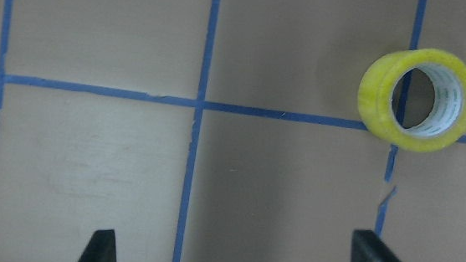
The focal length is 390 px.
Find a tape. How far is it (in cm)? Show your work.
Position in the image: (442, 127)
Edge pixels: (412, 50), (412, 150)
Apparent size = 150 - 50 = 100 px
Real size: about 10.9 cm
Depth = focal length * real size / apparent size = 390 * 10.9 / 100 = 42.5 cm
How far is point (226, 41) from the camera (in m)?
0.46
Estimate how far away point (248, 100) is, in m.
0.47
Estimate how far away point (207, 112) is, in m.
0.47
